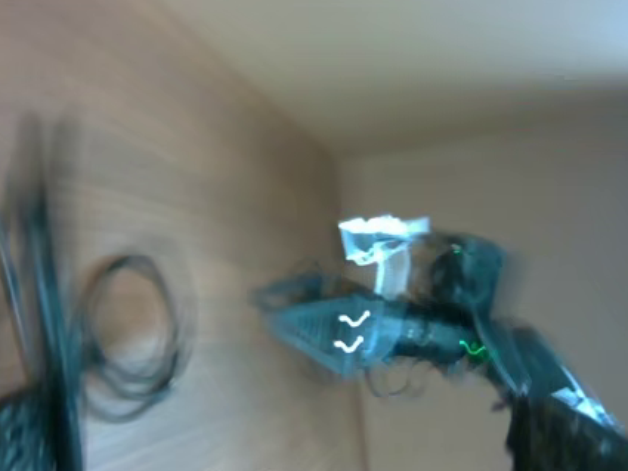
Which has the lower depth value, the point at (374, 446) or the point at (155, 18)?
A) the point at (155, 18)
B) the point at (374, 446)
Answer: A
Compare the depth of the point at (2, 130) and the point at (554, 273); which is closer to the camera?
A) the point at (2, 130)
B) the point at (554, 273)
Answer: A
distance the point at (346, 312) and the point at (155, 18)
A) 8.0 cm
B) 37.4 cm
C) 17.2 cm
Answer: B
